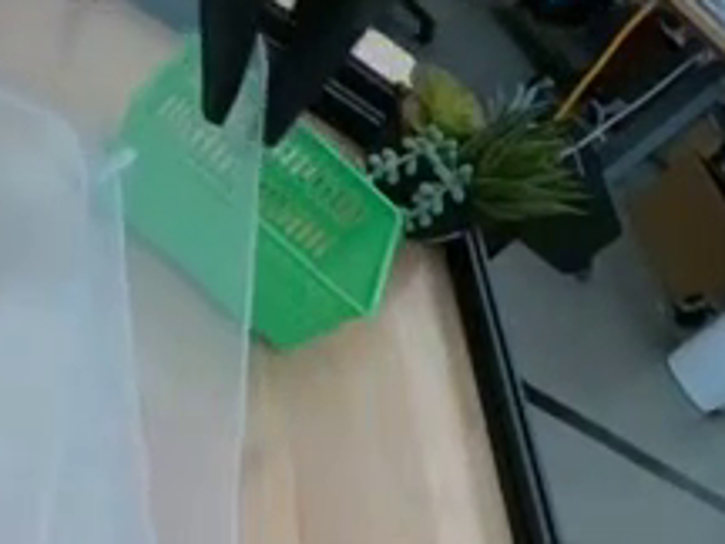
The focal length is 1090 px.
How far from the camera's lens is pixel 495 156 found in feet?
2.193

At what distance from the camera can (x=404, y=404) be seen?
59.2cm

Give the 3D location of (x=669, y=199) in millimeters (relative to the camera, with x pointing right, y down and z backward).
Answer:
(975, -221, -3658)

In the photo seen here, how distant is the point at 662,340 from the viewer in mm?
3339

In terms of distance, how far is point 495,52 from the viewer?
12.267 ft

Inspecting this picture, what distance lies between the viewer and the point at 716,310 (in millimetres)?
3479

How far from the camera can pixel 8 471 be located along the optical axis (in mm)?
372

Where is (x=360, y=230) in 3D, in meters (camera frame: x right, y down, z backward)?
(-0.003, -0.021, -0.591)

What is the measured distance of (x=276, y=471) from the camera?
18.95 inches

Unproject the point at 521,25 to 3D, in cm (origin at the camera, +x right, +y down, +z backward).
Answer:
(53.8, -84.3, -396.9)

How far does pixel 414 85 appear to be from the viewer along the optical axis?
70.0 cm

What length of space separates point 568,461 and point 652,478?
0.358 metres

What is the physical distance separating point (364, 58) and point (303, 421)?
38.5 cm

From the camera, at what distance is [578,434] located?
258.7cm
